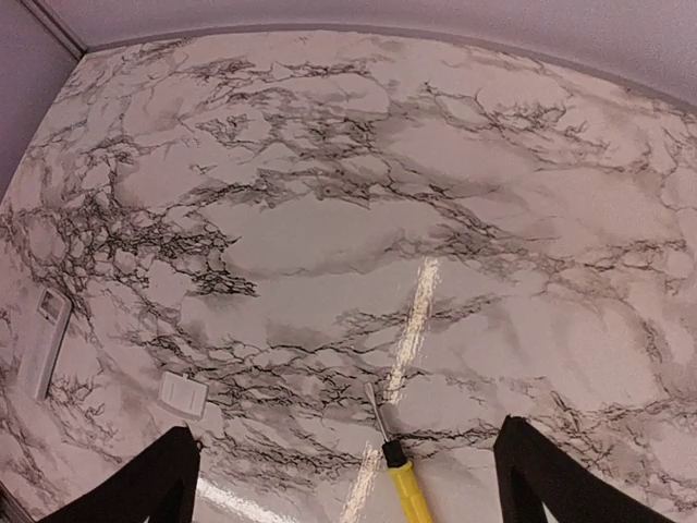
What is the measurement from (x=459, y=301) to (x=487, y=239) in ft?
0.188

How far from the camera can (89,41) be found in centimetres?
54.7

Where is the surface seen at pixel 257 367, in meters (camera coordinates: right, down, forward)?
(-0.068, 0.090, 0.296)

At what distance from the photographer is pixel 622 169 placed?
28.3 centimetres

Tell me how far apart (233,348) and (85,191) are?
306mm

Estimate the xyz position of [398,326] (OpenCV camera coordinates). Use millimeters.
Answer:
(45, 52, 285)

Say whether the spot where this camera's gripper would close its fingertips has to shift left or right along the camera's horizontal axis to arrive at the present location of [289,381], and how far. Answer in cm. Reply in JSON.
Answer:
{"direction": "left", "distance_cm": 4.3}

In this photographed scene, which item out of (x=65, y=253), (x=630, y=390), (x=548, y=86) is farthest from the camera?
(x=65, y=253)

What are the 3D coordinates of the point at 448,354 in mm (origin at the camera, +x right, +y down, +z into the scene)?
(82, 73, 271)

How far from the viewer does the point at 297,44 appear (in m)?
0.402

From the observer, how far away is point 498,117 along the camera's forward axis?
32.3 cm

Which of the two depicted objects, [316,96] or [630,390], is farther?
[316,96]

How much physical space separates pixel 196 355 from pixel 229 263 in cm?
8.8

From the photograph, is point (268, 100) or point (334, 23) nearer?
point (268, 100)

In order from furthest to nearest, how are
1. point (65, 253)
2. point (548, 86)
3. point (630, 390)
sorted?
point (65, 253), point (548, 86), point (630, 390)

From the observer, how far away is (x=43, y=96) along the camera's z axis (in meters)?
0.534

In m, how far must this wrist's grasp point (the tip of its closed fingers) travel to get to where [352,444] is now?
0.193

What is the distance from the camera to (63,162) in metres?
0.437

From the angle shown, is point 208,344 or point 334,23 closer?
point 208,344

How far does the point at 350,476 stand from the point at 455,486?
82mm

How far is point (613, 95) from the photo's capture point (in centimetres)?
30.7

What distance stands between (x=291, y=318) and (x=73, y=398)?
0.274 meters

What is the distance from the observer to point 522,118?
12.52 inches

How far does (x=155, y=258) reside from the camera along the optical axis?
34.7 cm

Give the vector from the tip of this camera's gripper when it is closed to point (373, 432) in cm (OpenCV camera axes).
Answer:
(2.3, 8.0, 17.0)

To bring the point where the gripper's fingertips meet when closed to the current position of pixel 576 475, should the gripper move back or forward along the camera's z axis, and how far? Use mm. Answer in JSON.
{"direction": "back", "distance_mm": 34}
